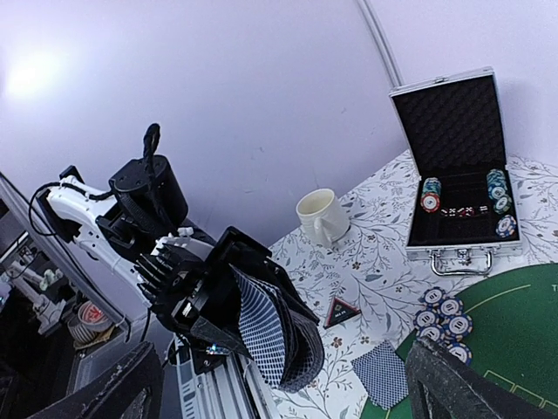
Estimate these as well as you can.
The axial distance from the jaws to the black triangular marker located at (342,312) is 11.2 inches.
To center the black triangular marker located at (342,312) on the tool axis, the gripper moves 4.0 inches right and 10.5 inches down.
